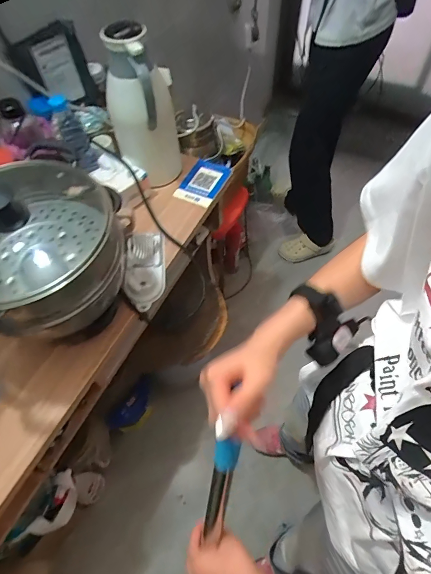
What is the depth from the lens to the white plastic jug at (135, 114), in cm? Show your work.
Edges: (128, 20), (152, 187)
Real span across the line of sight ≈ 35.2 cm
Span in the image = √((152 - 128)² + (187 - 20)²) = 169 px
Focal length ≈ 350 px
Distance from the camera = focal length × real span / span in the image = 350 × 35.2 / 169 = 72.9 cm
